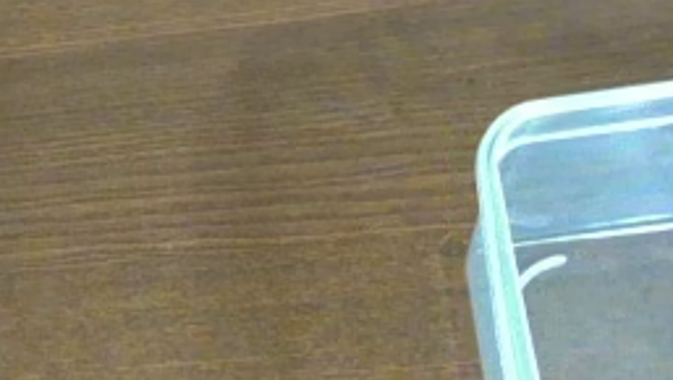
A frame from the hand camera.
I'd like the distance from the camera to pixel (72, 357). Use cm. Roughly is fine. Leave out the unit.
32
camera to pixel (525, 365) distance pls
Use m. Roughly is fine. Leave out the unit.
0.23
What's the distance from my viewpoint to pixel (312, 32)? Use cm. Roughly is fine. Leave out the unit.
38
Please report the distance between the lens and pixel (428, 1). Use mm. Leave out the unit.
389
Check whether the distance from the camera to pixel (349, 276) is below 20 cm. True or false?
false
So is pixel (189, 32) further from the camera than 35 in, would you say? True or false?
false
